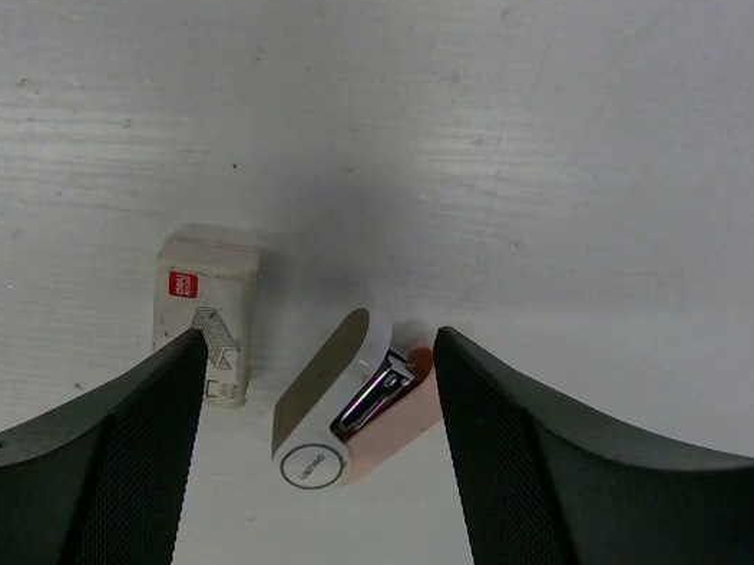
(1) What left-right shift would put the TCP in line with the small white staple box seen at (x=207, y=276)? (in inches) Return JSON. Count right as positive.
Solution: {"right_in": -1.3}
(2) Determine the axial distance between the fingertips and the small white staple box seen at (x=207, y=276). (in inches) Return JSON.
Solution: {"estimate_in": 0.8}
